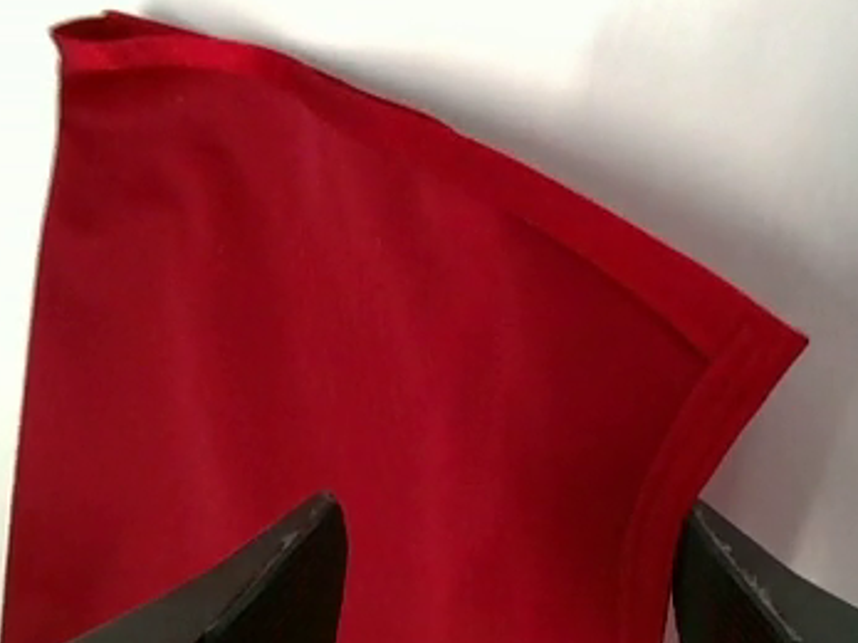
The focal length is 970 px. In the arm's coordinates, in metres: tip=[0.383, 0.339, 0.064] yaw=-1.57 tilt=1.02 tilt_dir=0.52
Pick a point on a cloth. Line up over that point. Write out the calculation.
Cloth: at (307, 293)
Where the gripper would land: (631, 497)
Offset right in the image ≈ -0.089 m
Offset up in the image ≈ 0.041 m
Image right, in the arm's axes = (cos(yaw), sin(yaw)) = (cos(-1.57), sin(-1.57)) = (0.001, -1.000)
Image up, in the arm's axes = (-sin(yaw), cos(yaw)) = (1.000, 0.001)
Move = offset right * image right + offset up * image up = -0.089 * (0.001, -1.000) + 0.041 * (1.000, 0.001) = (0.041, 0.089) m
Goal = tip + move = (0.383, 0.339) + (0.041, 0.089) = (0.424, 0.428) m
Length of the move = sqrt(0.041^2 + 0.089^2) = 0.098 m
Lined up already (within 0.02 m)? 0.098 >= 0.02, so no
